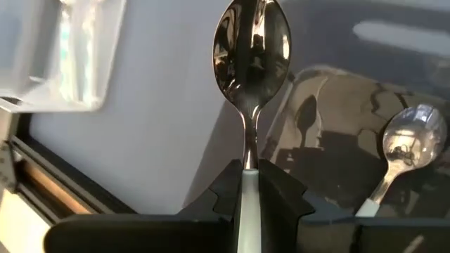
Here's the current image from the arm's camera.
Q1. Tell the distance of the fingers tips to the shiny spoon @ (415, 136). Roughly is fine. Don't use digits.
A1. eleven centimetres

